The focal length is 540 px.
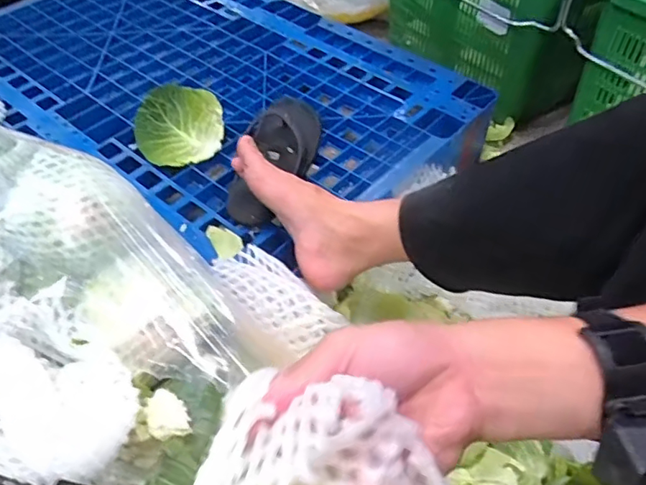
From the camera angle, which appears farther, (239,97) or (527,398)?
(239,97)

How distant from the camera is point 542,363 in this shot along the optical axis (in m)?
0.283

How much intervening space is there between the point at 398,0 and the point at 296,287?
0.794 meters

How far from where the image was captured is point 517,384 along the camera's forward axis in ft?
0.910

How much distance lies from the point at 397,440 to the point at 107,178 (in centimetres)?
42.8

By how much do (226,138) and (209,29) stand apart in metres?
0.357

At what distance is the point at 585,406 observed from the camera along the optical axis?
27.5cm

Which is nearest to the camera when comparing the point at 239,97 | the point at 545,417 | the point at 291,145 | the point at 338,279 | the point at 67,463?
the point at 545,417

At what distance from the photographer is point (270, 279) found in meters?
0.630

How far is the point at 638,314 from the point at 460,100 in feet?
2.338

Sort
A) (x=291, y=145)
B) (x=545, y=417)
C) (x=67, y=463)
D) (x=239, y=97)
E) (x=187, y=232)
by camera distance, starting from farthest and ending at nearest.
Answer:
(x=239, y=97) → (x=291, y=145) → (x=187, y=232) → (x=67, y=463) → (x=545, y=417)

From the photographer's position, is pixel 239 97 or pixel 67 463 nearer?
pixel 67 463

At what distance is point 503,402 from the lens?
27.6 cm

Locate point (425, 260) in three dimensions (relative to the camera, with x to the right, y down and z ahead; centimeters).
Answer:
(12.0, 2.1, 63.0)

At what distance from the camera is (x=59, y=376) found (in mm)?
490

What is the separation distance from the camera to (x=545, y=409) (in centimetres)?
27.6

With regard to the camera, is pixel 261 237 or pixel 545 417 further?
pixel 261 237

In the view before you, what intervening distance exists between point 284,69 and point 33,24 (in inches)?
22.54

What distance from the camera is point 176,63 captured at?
1060 mm

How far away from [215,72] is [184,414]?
2.389 ft

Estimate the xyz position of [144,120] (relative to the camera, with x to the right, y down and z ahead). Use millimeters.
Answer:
(-274, -188, 827)

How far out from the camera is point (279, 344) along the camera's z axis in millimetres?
618

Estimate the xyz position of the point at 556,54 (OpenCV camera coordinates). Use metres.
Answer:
(0.415, -0.334, 0.954)
